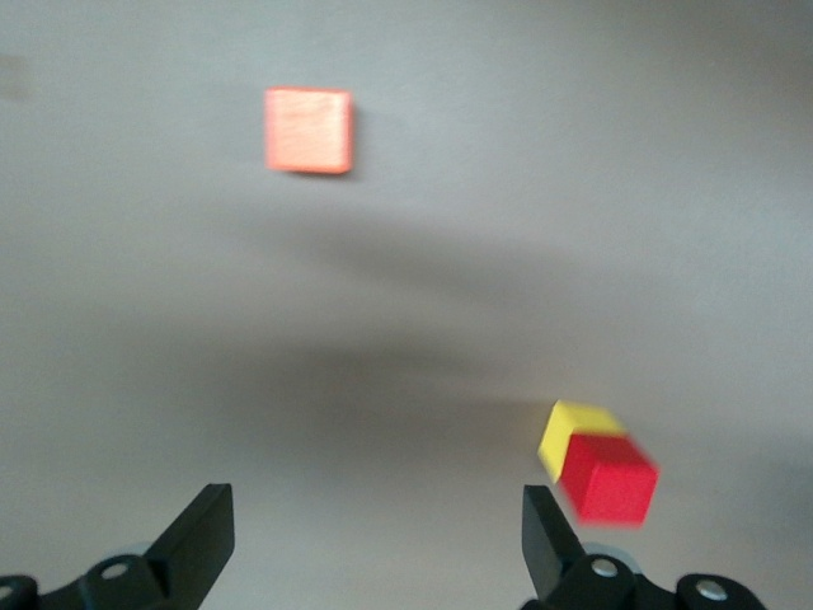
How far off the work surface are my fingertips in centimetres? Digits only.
24.4
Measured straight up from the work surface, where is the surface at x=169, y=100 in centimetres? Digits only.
0.0
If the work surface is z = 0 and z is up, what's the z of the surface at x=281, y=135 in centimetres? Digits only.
4.6
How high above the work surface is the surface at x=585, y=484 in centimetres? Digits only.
9.5
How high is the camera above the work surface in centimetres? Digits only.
38.3
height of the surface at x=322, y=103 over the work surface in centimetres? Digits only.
4.5
